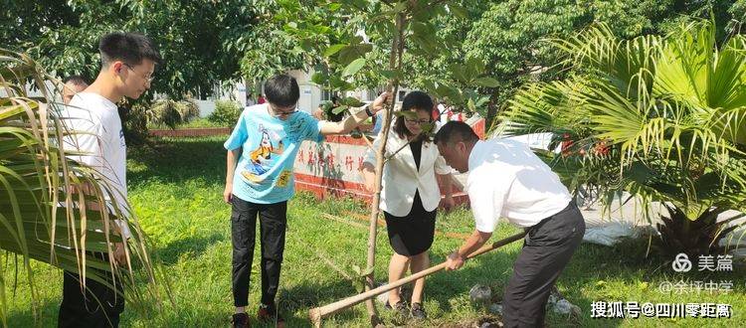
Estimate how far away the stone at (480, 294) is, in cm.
369.3
